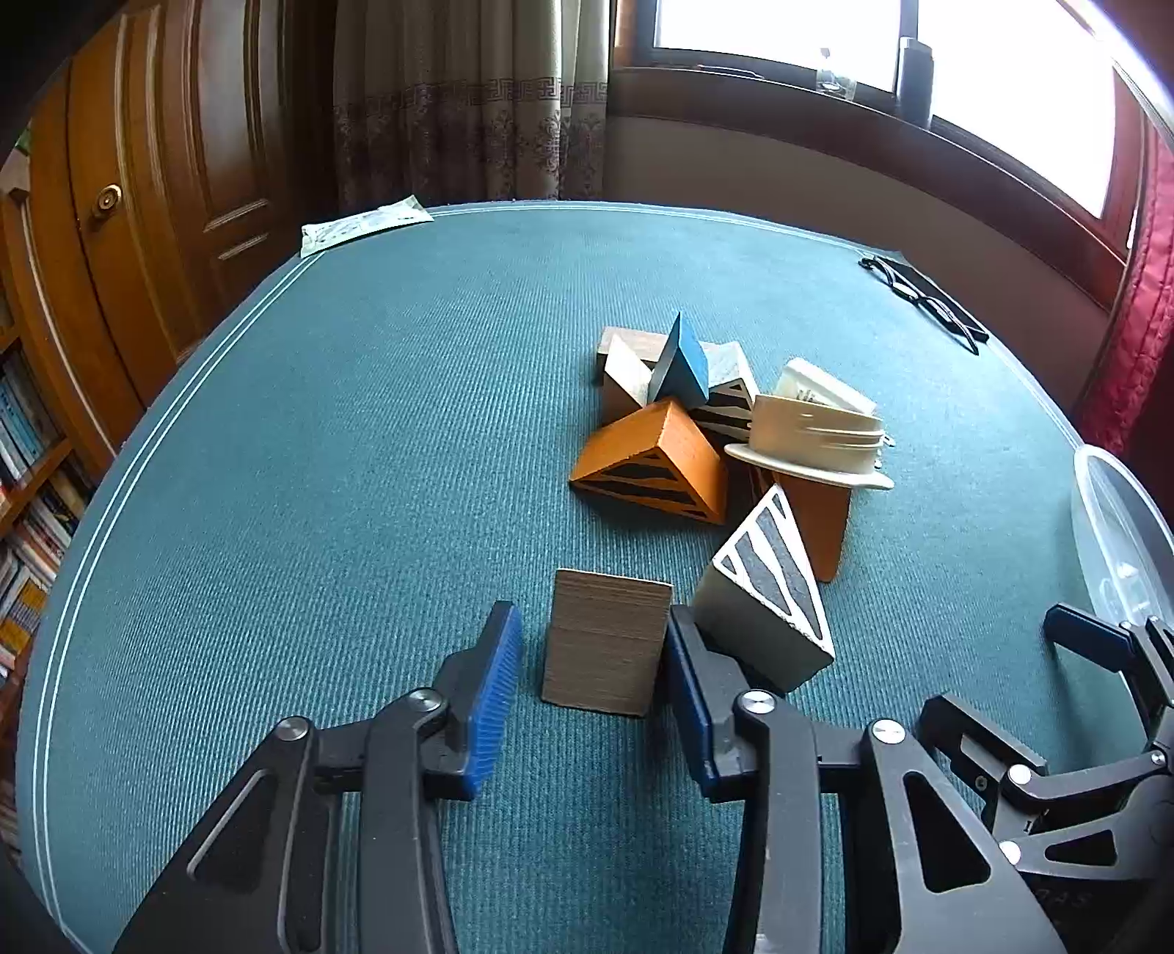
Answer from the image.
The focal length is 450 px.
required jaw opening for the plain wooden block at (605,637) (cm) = 2.8
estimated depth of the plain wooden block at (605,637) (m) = 0.108
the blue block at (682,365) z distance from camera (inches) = 5.8
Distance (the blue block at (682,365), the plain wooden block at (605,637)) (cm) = 9.4
